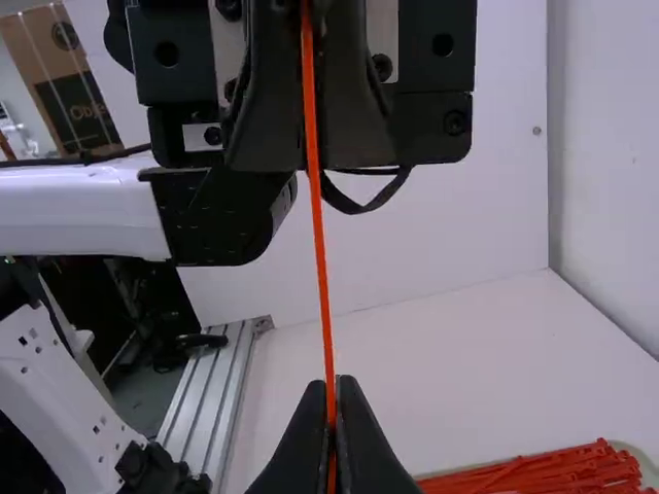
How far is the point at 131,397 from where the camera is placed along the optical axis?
187.5 centimetres

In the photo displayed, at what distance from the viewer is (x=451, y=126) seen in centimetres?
11.8

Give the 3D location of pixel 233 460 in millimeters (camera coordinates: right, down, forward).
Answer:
(-149, 318, 610)

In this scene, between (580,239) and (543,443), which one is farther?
(580,239)

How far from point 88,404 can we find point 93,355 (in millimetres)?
1931

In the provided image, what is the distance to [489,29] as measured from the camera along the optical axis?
678 millimetres

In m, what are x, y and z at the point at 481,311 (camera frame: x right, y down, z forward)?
(0.300, 0.119, 0.804)

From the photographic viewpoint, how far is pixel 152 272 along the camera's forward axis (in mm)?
1925

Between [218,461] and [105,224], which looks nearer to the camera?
[105,224]

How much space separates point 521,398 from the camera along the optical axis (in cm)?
59.9

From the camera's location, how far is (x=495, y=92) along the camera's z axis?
723mm

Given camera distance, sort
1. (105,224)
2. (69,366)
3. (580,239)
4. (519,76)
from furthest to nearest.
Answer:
(580,239)
(519,76)
(69,366)
(105,224)

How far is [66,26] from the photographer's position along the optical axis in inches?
86.12

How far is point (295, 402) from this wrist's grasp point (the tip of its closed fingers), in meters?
0.640

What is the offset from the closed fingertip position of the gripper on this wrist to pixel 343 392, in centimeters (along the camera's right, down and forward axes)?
(0.2, -0.6, -1.3)

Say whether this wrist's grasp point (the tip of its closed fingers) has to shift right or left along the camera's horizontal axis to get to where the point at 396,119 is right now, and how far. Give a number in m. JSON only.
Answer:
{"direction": "right", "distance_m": 0.018}

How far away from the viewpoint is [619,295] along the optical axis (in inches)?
27.63

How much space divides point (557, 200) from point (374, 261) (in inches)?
15.52

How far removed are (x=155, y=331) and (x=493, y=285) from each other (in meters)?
1.818

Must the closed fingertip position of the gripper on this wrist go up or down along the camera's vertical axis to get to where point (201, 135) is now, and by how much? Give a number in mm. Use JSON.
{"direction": "up", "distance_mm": 72}

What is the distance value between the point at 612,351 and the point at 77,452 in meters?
0.736

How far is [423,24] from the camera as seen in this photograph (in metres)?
0.117

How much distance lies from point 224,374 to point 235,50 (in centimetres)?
72.4

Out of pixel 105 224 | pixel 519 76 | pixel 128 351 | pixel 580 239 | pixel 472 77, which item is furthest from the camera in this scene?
pixel 128 351

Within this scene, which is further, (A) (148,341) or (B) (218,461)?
(A) (148,341)

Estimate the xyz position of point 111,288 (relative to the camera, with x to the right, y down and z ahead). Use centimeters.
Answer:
(-115.8, 19.5, 212.0)

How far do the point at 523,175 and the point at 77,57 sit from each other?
251.6 centimetres
